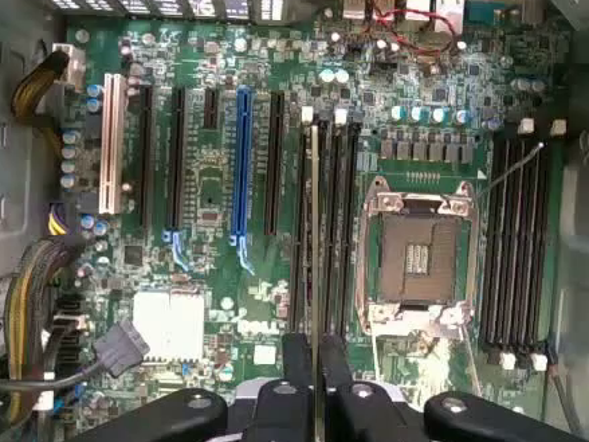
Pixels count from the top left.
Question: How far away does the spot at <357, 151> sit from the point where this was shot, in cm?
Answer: about 33.3cm

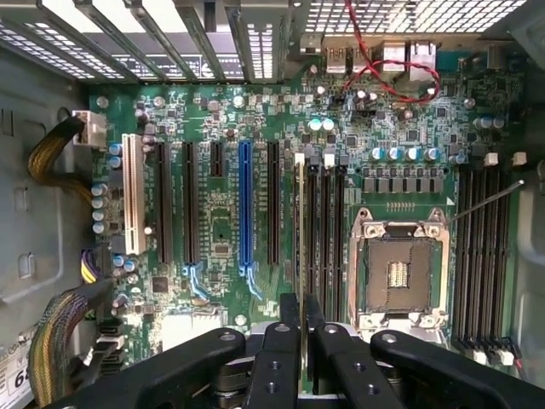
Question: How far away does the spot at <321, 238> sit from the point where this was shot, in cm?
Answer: about 25.0cm

